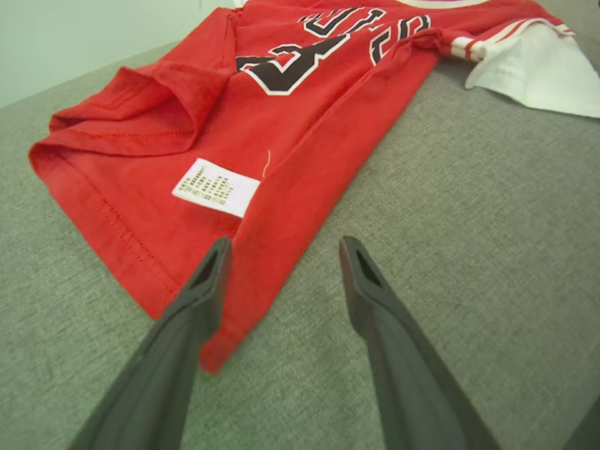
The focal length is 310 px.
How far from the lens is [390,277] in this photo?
0.452 ft

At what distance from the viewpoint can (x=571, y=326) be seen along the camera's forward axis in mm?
131

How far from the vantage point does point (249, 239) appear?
13.1 cm

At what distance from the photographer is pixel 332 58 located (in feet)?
0.720

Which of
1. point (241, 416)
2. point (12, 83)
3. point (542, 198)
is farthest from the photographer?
point (12, 83)

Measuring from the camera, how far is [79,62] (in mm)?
433

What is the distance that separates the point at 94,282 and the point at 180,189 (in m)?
0.058

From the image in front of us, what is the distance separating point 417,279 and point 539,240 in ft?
0.233

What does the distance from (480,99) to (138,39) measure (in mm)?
501

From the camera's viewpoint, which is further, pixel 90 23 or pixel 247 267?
pixel 90 23

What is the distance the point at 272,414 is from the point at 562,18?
454 mm

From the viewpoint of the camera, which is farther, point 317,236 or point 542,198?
point 542,198

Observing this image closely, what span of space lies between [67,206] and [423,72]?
9.32 inches

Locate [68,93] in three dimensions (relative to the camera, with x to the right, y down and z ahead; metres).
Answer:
(-0.202, -0.116, 0.252)

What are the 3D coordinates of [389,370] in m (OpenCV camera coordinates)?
(0.020, 0.033, 0.068)

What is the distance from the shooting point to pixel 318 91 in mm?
210

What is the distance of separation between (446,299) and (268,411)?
0.088 metres

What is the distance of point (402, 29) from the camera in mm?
239

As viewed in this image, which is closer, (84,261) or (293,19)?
(84,261)

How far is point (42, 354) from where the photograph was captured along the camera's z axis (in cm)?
11.0

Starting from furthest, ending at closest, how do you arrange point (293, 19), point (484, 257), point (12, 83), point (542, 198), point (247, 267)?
point (12, 83), point (293, 19), point (542, 198), point (484, 257), point (247, 267)

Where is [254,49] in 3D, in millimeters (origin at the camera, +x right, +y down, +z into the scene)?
(-40, -153, 266)

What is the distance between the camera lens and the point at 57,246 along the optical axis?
0.459 ft
